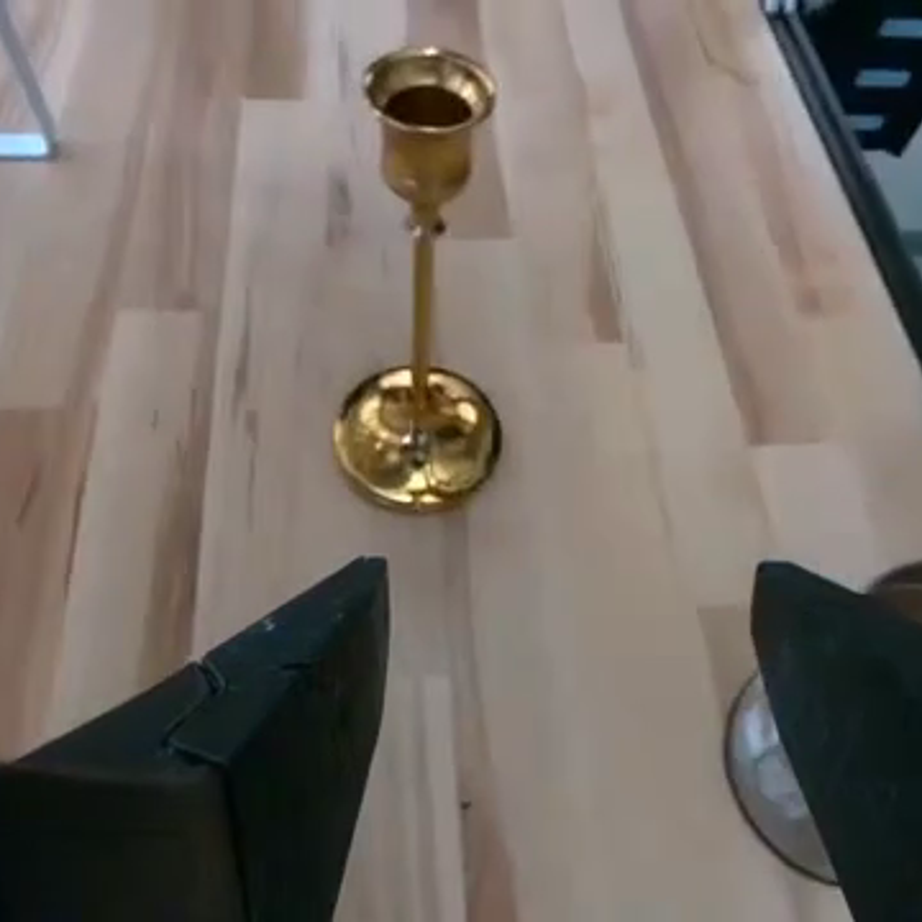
| fingertips to the gold holder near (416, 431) along approach axis (centimetres) | 21.1 |
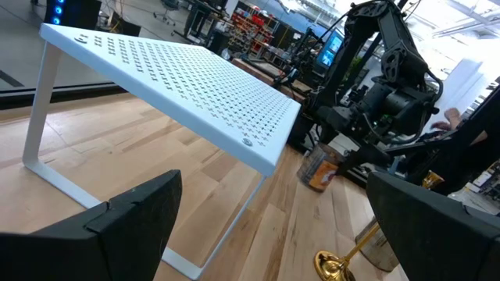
| fingertips to the gold holder near (330, 264) along approach axis (centimetres) | 17.6 |
